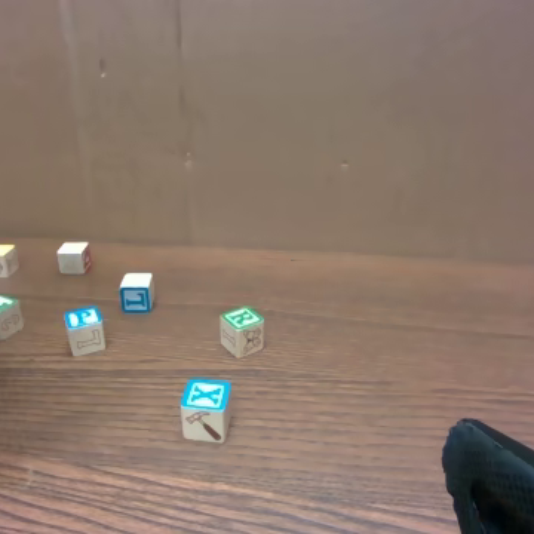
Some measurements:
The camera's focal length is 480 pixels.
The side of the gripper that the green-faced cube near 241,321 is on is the right.
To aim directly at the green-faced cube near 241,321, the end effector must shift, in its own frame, down.
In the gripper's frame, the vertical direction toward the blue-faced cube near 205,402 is down.
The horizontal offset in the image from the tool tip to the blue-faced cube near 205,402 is 0.008 m to the left.
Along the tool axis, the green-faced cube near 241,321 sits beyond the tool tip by 0.290 m.
